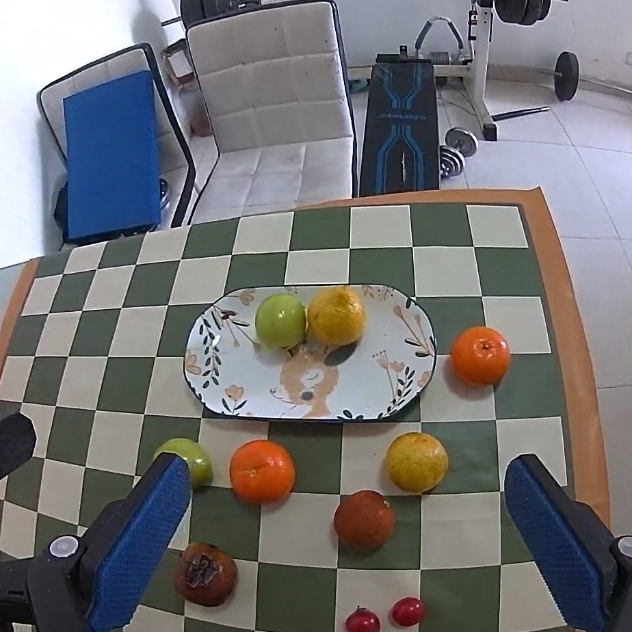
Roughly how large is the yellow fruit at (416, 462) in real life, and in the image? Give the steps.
Actual size ≈ 5.5 cm
Edge pixels: (402, 434), (430, 489)
Size in the image = √((430 − 402)² + (489 − 434)²) = 62 px
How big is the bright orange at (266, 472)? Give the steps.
Actual size ≈ 6.2 cm
Edge pixels: (229, 472), (295, 472)
Size in the image = 295 − 229 = 66 px
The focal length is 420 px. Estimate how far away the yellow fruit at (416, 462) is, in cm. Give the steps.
Distance = focal length × actual size ÷ size in the image = 420 × 5.5 ÷ 62 = 37.3 cm
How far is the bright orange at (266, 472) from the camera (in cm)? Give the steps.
Distance = focal length × actual size ÷ size in the image = 420 × 6.2 ÷ 66 = 39.5 cm
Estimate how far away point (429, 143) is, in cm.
142.8
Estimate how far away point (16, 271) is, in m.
0.603
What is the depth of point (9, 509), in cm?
40.6
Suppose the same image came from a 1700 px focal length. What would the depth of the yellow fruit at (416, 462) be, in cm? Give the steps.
Distance = focal length × actual size ÷ size in the image = 1700 × 5.5 ÷ 62 = 150.8 cm
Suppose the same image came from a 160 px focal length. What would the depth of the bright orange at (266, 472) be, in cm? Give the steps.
Distance = focal length × actual size ÷ size in the image = 160 × 6.2 ÷ 66 = 15.0 cm
